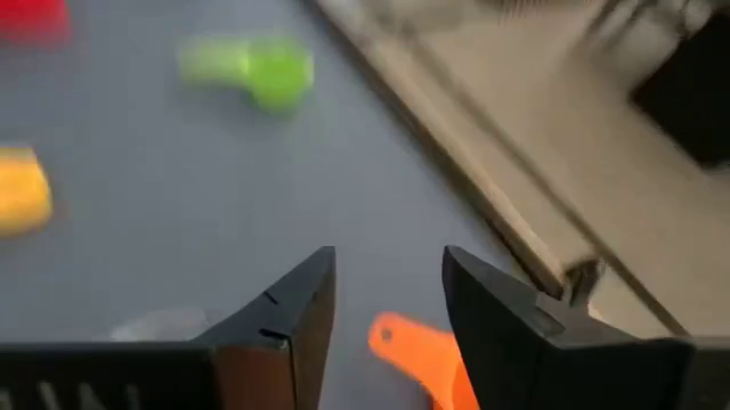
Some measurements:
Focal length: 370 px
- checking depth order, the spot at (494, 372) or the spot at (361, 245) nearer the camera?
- Looks like the spot at (494, 372).
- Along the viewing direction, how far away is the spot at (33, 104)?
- Around 31.0 cm.
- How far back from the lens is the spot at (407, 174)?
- Approximately 35.1 cm.
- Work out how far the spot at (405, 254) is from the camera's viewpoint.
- That's 31.5 cm.
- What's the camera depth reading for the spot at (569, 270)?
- It's 33.7 cm away.
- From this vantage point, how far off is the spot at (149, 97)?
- 34.0 cm.
